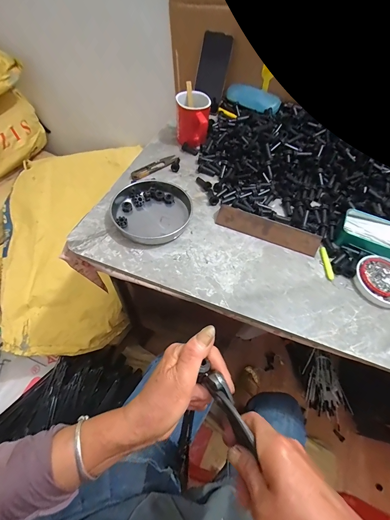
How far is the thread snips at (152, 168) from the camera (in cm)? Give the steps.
Edge pixels: (130, 177), (179, 158)
Real span parallel to the image plane ≈ 11.2 cm
Apparent span = √((179 − 130)² + (177 − 158)²) = 53 px
Focal length ≈ 250 px
Distance = focal length × real span ÷ apparent span = 250 × 11.2 ÷ 53 = 52.8 cm
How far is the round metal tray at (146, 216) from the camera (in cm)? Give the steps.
Edge pixels: (110, 211), (192, 211)
Real span parallel to the image plane ≈ 14.9 cm
Apparent span = 192 − 110 = 82 px
Distance = focal length × real span ÷ apparent span = 250 × 14.9 ÷ 82 = 45.4 cm
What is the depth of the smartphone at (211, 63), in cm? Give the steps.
Edge pixels: (225, 34), (212, 102)
Real span parallel to the image plane ≈ 17.8 cm
Apparent span = √((225 − 212)² + (102 − 34)²) = 69 px
Distance = focal length × real span ÷ apparent span = 250 × 17.8 ÷ 69 = 64.5 cm
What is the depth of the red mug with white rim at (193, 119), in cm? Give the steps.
Edge pixels: (193, 90), (193, 148)
Real span parallel to the image plane ≈ 12.8 cm
Apparent span = 148 − 90 = 58 px
Distance = focal length × real span ÷ apparent span = 250 × 12.8 ÷ 58 = 55.2 cm
